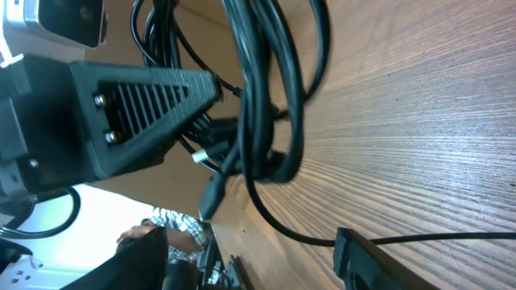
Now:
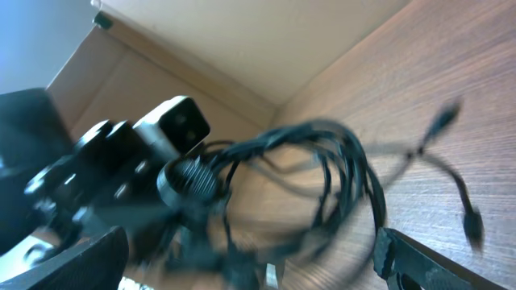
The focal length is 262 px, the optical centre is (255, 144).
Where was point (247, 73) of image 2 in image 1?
out of view
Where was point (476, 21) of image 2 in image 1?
out of view
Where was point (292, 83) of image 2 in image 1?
out of view
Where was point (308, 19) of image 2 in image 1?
out of view
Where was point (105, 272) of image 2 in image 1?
on the gripper
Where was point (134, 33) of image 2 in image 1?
out of view
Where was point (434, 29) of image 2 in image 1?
out of view
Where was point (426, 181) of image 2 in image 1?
[450, 54]
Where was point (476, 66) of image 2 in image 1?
out of view
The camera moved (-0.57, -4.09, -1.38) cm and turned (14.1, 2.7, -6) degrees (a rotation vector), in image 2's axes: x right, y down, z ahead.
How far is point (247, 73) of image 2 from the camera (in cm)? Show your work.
Match in image 1: out of view, so can't triangulate
Depth by eye ≈ 94.8 cm
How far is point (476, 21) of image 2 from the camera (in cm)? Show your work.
Match in image 1: out of view, so can't triangulate
Depth by eye ≈ 31.2 cm
